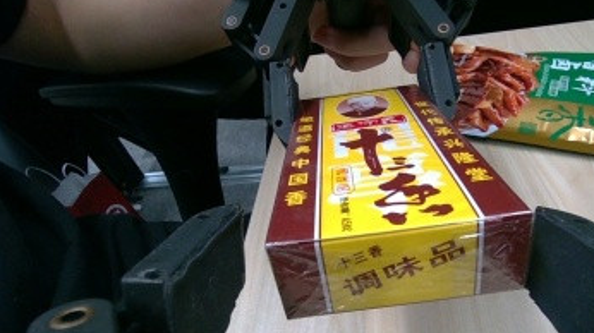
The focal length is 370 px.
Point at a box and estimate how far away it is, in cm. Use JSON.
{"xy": [400, 227], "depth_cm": 8.7}
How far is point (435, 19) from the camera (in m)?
0.16
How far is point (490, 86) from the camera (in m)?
0.35
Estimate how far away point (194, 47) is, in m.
0.34
